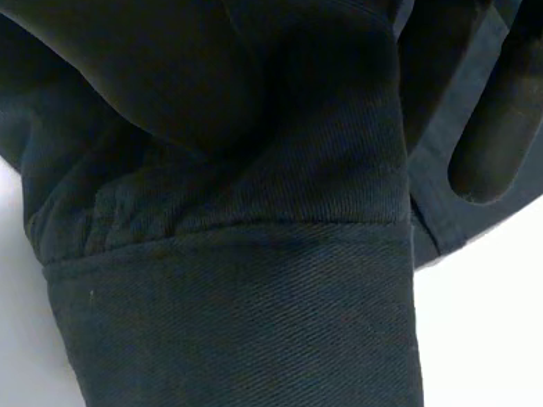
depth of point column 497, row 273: 256 mm.
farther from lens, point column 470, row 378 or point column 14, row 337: Point column 470, row 378.
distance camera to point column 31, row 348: 135 mm.
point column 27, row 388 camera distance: 130 mm.
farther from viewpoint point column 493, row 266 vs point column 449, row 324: Point column 493, row 266.
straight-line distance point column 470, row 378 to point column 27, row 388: 156 mm.
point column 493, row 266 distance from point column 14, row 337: 208 mm.
